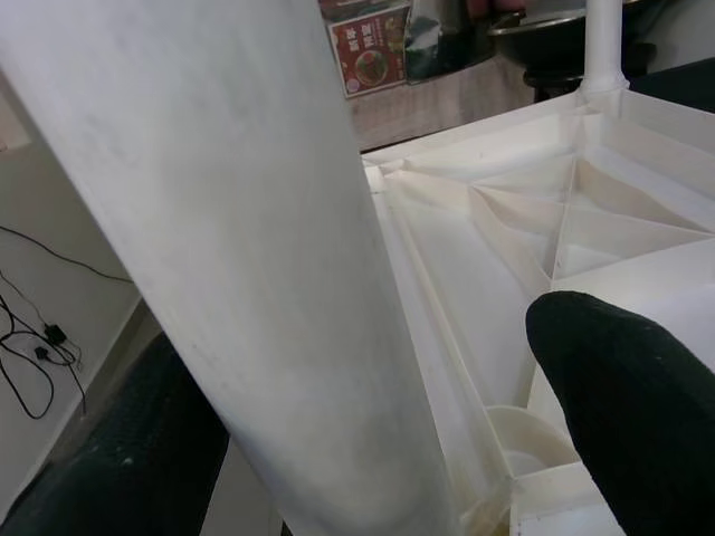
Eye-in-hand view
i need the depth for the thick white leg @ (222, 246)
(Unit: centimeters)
5.7cm.
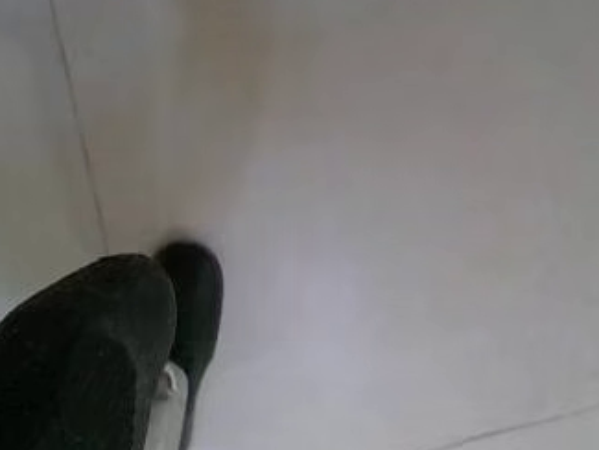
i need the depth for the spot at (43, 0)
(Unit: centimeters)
62.7cm.
